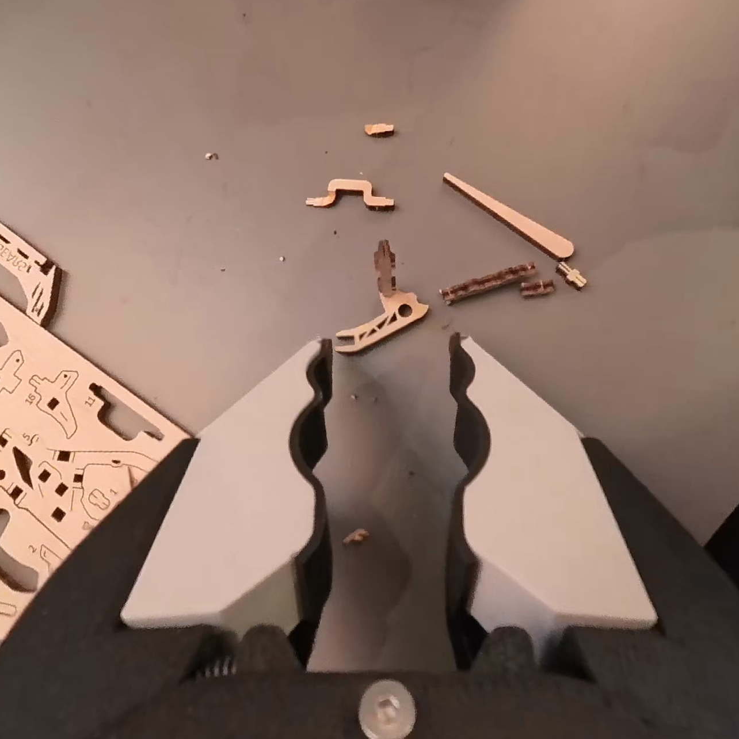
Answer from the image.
Please tell me the depth of the surface at (411, 105) as seen from the camera. Reply in plain English.
Answer: The surface at (411, 105) is at a depth of 18.1 cm.
quick q: the surface at (479, 498) under 4 cm from the cam? True or false?
Answer: False
Judge whether the surface at (208, 117) lies more than 9.2 cm away from the camera. True or false?
Answer: True
I'd like the distance from the camera to the surface at (424, 591). Reply in plain English.
Answer: The depth of the surface at (424, 591) is 14.7 cm.
